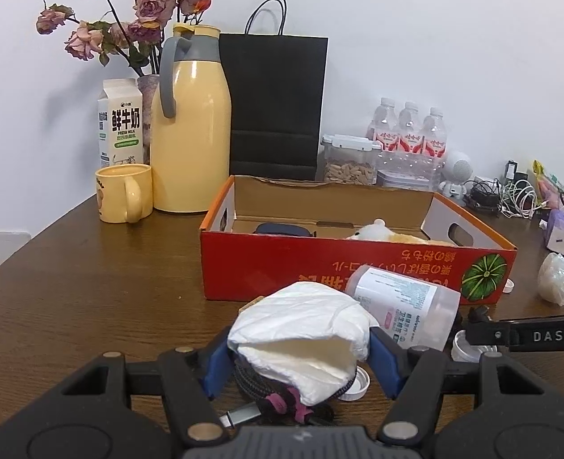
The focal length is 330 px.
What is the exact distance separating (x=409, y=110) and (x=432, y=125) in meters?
0.068

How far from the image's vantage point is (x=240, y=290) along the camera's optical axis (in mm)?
301

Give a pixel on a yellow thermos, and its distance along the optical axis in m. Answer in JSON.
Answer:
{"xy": [190, 132], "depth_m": 0.489}

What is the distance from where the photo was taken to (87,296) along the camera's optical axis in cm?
29.5

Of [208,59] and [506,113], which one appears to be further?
[506,113]

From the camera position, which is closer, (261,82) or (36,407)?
(36,407)

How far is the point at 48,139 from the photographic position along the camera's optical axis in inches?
27.85

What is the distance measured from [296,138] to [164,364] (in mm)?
590

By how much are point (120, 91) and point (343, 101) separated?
0.476 meters

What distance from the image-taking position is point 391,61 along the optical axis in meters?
0.682

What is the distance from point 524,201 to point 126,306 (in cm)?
89.8

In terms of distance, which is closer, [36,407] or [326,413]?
[36,407]

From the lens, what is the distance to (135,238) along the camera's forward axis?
43.0 centimetres

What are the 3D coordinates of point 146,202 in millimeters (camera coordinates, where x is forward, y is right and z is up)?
(501, -216, 45)

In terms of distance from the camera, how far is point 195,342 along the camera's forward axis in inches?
9.87

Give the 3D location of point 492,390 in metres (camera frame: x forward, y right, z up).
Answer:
(0.065, 0.053, -0.040)

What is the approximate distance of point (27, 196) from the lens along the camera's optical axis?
2.477 ft

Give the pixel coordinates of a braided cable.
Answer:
[257, 383]

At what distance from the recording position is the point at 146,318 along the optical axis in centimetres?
27.3
